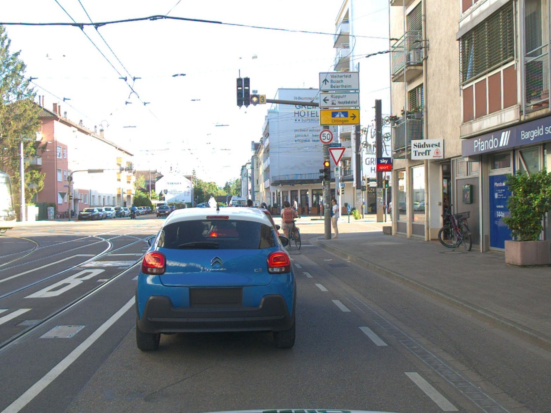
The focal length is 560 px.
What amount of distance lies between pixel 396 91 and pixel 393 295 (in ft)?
48.7

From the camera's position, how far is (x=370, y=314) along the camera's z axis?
8105 mm

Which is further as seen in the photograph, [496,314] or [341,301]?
[341,301]

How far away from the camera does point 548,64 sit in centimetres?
1152

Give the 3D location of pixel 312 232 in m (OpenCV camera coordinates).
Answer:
(1.94, 1.29, 28.69)

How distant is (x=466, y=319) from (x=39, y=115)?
203 ft

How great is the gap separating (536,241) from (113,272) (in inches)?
363

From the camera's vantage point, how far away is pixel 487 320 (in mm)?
7320

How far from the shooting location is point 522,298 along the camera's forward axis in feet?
26.4

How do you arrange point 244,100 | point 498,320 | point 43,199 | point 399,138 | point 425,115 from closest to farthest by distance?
point 498,320, point 425,115, point 399,138, point 244,100, point 43,199

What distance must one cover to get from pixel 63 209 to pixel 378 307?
68969mm

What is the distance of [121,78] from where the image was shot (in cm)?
1801

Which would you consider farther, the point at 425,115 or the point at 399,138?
the point at 399,138

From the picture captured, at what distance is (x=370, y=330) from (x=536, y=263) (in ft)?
19.8

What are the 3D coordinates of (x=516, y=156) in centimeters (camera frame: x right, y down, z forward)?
(581, -116, 1340)

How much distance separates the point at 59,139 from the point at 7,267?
60.4 meters

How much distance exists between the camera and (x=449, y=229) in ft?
53.1

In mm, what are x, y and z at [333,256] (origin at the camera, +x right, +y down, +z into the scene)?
(1733, 1439, 16600)

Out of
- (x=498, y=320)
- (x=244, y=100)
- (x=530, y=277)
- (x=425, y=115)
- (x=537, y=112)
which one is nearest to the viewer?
(x=498, y=320)

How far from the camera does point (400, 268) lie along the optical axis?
39.4 feet

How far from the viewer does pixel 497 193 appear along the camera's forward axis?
14.4 meters

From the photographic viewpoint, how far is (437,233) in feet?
61.9
